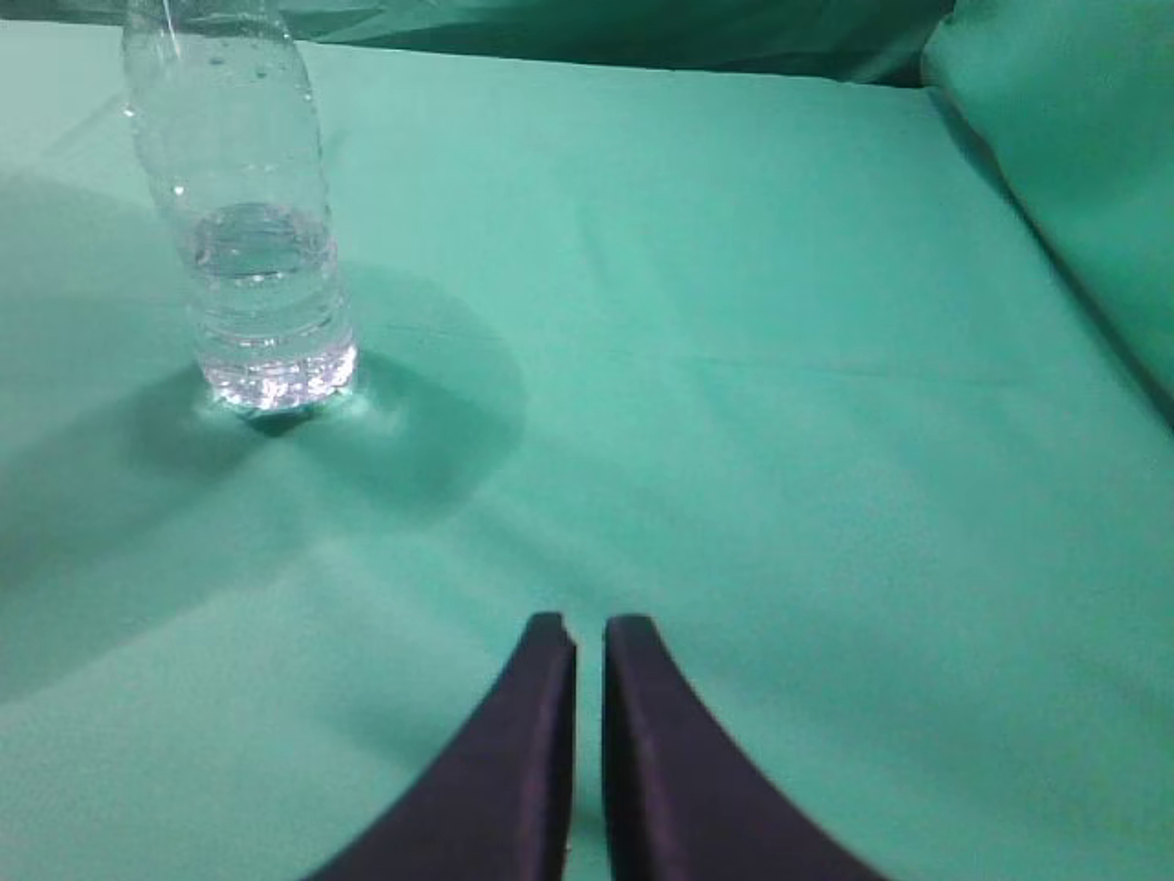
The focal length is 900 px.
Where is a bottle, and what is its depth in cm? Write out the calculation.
Pixel: (244, 221)
Endpoints: (163, 216), (327, 188)
Size in pixels = √((327 - 163)² + (216 - 188)²) = 166 px
True size ≈ 5.3 cm
Distance from the camera = focal length × true size / size in pixels = 900 × 5.3 / 166 = 28.7 cm
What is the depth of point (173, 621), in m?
0.272
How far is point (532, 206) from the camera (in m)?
0.480
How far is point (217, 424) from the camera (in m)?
0.339
